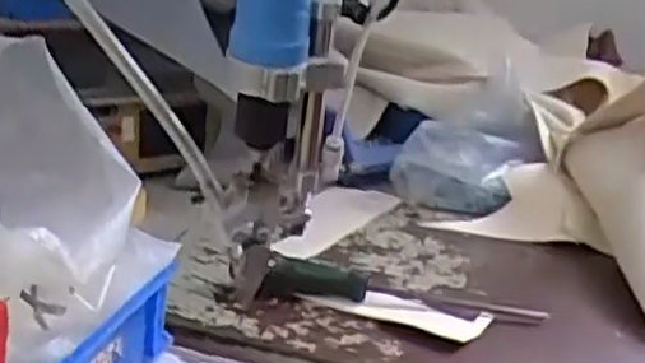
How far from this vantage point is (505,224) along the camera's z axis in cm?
86.6

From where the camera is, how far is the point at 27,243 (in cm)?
43.8

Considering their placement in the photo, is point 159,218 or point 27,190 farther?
point 159,218

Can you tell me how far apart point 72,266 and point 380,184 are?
0.492 m

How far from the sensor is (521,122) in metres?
0.923

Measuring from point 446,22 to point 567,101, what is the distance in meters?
0.185

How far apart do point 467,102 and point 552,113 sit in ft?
0.382

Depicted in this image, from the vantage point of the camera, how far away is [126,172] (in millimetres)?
519

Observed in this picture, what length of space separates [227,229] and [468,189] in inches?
18.48

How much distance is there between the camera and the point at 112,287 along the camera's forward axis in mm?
522

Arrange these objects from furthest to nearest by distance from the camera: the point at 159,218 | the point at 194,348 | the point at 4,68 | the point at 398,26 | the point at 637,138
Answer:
the point at 398,26
the point at 637,138
the point at 159,218
the point at 194,348
the point at 4,68

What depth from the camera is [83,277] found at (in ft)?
1.530

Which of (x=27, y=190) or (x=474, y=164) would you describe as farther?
(x=474, y=164)

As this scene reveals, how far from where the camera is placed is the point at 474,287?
76.4 centimetres

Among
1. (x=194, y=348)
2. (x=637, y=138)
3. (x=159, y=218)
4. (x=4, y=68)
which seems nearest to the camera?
(x=4, y=68)

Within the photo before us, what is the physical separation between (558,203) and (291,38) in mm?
516

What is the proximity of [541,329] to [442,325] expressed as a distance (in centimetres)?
8.4

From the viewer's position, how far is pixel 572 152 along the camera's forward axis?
91.8 centimetres

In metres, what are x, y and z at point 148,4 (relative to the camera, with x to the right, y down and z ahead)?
(-0.169, -0.172, 0.874)

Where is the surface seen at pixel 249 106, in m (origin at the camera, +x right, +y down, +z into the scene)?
(-0.036, -0.037, 0.444)

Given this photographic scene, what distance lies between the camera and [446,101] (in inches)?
37.57

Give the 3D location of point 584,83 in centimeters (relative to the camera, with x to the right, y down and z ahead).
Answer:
(29.1, -10.9, 100.4)

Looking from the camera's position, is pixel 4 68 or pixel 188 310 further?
pixel 188 310
